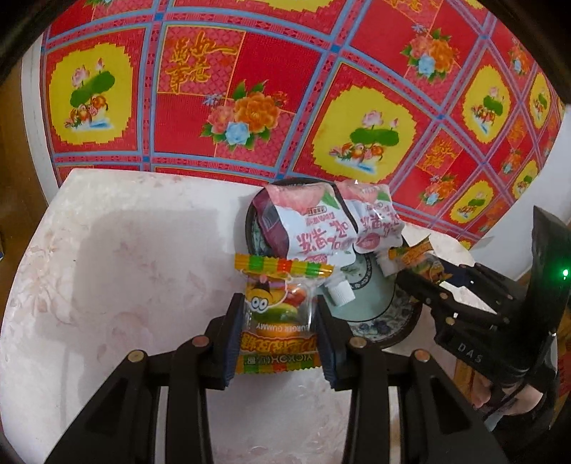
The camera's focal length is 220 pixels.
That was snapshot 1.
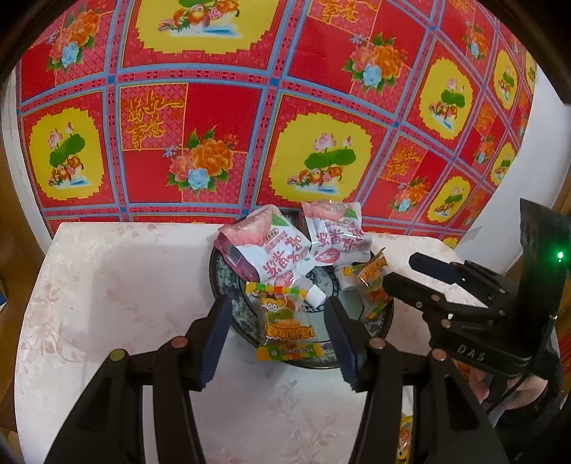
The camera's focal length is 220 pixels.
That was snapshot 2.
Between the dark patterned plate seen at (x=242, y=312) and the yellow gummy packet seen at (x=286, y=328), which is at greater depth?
the dark patterned plate
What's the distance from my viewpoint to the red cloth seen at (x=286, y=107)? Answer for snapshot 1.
0.166 meters
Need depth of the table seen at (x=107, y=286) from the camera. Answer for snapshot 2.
0.143 meters
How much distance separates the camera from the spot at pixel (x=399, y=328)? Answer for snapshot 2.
0.185 meters
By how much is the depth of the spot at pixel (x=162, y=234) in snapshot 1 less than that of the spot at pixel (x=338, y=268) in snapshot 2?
0.053 meters
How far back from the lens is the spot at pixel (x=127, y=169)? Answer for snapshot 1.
0.188 meters
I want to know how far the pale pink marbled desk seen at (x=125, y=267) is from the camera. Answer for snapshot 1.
0.120 meters
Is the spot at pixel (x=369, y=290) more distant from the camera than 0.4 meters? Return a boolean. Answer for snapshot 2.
false
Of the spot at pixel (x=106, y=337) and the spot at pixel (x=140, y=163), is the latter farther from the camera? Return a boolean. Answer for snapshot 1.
true
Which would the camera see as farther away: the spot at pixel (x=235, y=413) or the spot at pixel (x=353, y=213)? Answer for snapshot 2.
the spot at pixel (x=353, y=213)
